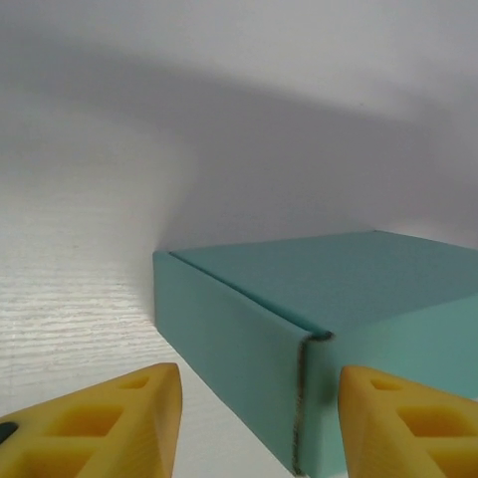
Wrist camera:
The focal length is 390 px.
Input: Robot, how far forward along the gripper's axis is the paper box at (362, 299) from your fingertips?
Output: Roughly 32 mm
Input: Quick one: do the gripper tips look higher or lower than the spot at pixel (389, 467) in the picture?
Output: Higher
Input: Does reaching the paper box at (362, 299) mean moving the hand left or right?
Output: Right
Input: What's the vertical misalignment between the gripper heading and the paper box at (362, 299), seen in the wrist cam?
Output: Up by 3 mm
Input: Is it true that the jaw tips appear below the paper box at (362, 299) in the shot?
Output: Yes
